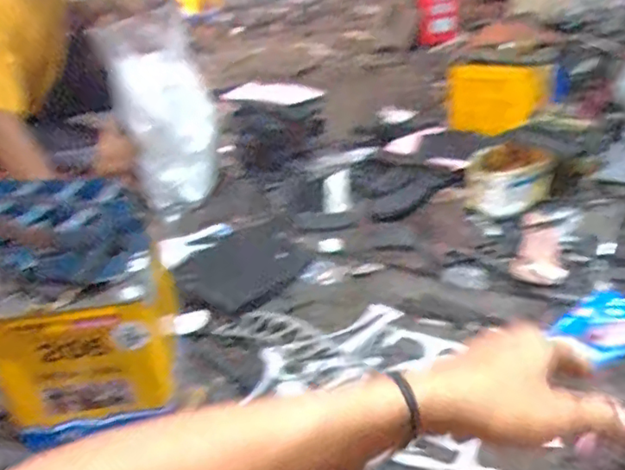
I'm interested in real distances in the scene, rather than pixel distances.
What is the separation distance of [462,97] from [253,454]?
1.572 metres

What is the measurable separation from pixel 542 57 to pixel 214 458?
163.4 centimetres

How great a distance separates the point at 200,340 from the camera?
1118mm

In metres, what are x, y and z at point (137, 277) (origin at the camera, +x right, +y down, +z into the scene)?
(-0.266, 0.065, 0.888)

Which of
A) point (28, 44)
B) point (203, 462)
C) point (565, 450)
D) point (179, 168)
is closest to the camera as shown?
point (203, 462)

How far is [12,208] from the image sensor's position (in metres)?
0.850

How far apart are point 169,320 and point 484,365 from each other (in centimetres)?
86.5

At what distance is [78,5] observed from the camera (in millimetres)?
1656

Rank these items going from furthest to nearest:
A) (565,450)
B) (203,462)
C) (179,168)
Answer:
(179,168)
(565,450)
(203,462)

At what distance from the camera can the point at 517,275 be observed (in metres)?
1.200

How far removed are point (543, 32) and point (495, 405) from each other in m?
1.743

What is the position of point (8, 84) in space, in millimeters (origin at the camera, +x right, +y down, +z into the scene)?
(-706, -350, 1352)

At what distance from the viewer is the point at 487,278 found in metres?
1.221

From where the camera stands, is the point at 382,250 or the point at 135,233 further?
the point at 382,250

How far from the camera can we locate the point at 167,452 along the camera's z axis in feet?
0.837

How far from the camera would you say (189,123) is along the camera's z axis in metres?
1.497

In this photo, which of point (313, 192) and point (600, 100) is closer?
point (313, 192)

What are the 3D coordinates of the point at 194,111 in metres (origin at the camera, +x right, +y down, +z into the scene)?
(-0.302, -0.318, 1.495)

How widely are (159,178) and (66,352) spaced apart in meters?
0.674

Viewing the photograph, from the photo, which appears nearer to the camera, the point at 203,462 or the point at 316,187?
the point at 203,462

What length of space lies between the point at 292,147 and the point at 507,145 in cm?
56.6

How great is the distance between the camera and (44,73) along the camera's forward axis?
1373 mm

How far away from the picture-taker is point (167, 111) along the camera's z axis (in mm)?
1424
